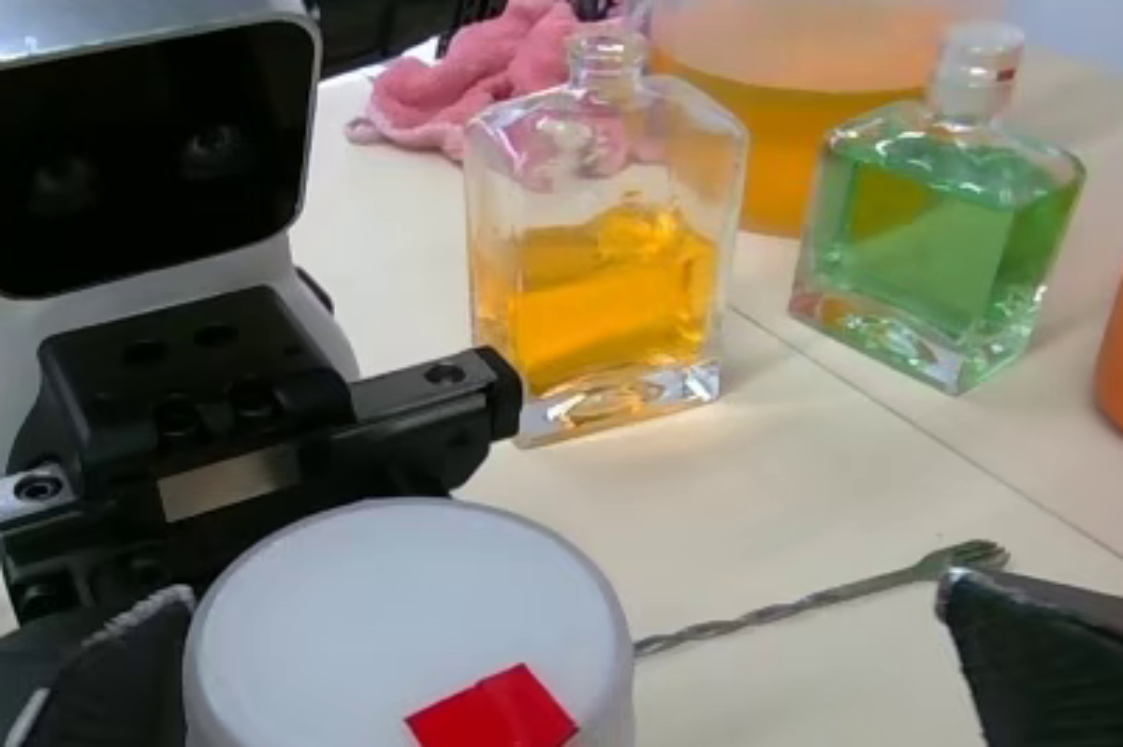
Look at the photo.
Packing a shelf left to right in the order shown in the photo, does the bottle at (941, 209) go in before or after the white cap at (371, 610)?
after
From the camera's view, which side of the bottle at (941, 209) should I push, right or left, to slide it away from the white cap at (371, 610)?
left
If the items were numbered upward starting from the bottom of the picture, which of the bottle at (941, 209) or the white cap at (371, 610) gets the larger number?
the bottle
Imagine walking toward the camera from a point far beyond both objects along its line of sight. Which would you reach first, the white cap at (371, 610) or the bottle at (941, 209)?
the bottle
A robot must reject the incorrect claim about distance to the camera. Which does it reject: the white cap at (371, 610) is nearer or the bottle at (941, 209) is nearer?
the bottle is nearer
